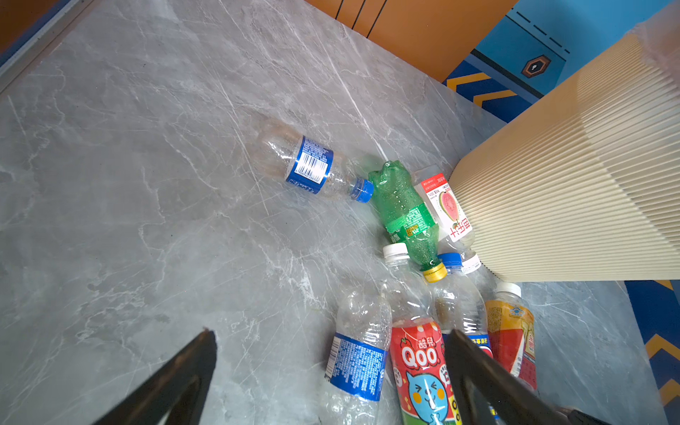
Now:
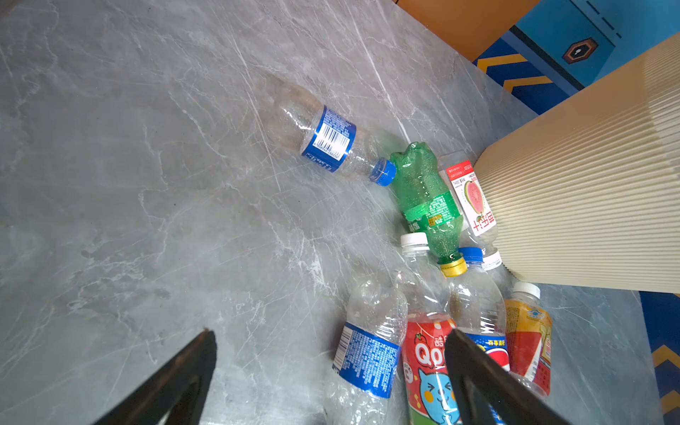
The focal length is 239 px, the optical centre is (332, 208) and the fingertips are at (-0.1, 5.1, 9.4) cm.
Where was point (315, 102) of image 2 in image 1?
[294, 134]
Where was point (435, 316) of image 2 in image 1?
[418, 320]
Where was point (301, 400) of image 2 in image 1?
[298, 411]
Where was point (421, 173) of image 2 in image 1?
[396, 189]
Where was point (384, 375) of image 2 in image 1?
[371, 378]
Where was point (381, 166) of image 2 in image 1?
[360, 185]
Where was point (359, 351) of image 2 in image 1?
[347, 358]
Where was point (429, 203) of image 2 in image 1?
[406, 215]
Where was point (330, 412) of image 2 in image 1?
[324, 421]
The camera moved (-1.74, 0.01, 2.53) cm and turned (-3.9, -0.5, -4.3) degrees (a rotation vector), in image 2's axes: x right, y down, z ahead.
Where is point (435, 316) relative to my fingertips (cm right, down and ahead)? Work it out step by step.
Match in image 1: (418, 320)
Lens distortion: small
With the camera's turn undone = (418, 320) rotated by (3.9, 0.5, 4.3) degrees = (410, 307)
Disparity in x = 410 − 435 = -25 px
Pixels from centre = 410 − 332 = 78 px
Depth = (focal length × move right − pixels from centre × move ahead) ÷ disparity = (239 × (-1.74) − 78 × 2.53) ÷ (-25) = (-415.86 − 197.34) ÷ (-25) = -613.2 ÷ (-25) = 24.5 cm
Right of the camera ≈ 10.6 cm
Down from the camera ≈ 10.4 cm
Offset = (right, down, depth) − fingertips = (10.6, 10.4, 24.5) − (-0.1, 5.1, 9.4) = (10.7, 5.3, 15.1) cm
Is that point where the fingertips would close? no
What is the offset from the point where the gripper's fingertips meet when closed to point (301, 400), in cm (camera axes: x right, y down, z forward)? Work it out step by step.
Match in image 1: (298, 411)
Lens distortion: small
With the camera's turn undone = (298, 411) rotated by (3.9, 0.5, 4.3) degrees = (288, 381)
Disparity in y = 381 − 400 = -19 px
Pixels from centre = 381 − 208 = 173 px
Depth = (focal length × move down − pixels from centre × move ahead) ÷ disparity = (239 × 0.01 − 173 × 2.53) ÷ (-19) = (2.39 − 437.69) ÷ (-19) = -435.3 ÷ (-19) = 22.9 cm
Right of the camera ≈ -2.9 cm
Down from the camera ≈ 17.3 cm
Offset = (right, down, depth) − fingertips = (-2.9, 17.3, 22.9) − (-0.1, 5.1, 9.4) = (-2.8, 12.2, 13.5) cm
Is that point where the fingertips would close? no
